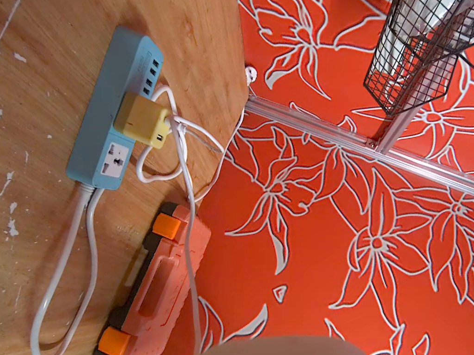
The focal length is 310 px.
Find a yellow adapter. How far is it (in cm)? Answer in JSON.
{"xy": [140, 123], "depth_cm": 31.6}
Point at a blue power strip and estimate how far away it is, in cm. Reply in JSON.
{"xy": [133, 57], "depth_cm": 31.9}
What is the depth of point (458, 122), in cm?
70.7
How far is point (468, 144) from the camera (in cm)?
76.3
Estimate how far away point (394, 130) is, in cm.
76.3
